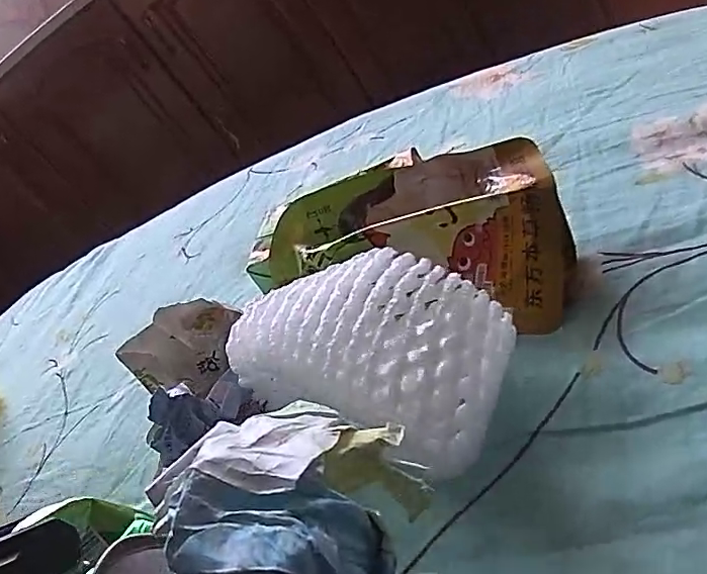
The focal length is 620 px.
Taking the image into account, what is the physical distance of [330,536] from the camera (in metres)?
0.10

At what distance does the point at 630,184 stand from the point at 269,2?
124.9 centimetres

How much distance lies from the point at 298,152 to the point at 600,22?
0.87 m

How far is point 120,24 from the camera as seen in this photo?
121.3 centimetres

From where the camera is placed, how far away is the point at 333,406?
0.16m

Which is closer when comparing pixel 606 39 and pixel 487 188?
pixel 487 188

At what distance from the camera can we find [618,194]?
0.746 feet

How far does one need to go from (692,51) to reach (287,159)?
10.89 inches

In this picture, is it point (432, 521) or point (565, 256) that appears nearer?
point (432, 521)

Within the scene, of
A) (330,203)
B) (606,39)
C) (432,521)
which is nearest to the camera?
(432,521)

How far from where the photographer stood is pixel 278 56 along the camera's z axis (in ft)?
4.40

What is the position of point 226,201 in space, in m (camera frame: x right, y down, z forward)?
(-0.090, -0.063, 0.441)

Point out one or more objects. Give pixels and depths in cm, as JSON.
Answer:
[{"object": "crumpled blue-and-white paper ball", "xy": [278, 545], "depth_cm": 9.5}]

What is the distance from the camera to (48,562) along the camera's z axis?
0.17 metres

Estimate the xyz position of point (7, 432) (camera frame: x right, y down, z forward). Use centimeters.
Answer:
(-23.9, 9.1, 37.5)

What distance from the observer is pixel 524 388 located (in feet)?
0.59

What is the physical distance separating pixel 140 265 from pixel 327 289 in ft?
1.02

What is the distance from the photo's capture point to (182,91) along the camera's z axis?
4.315 ft
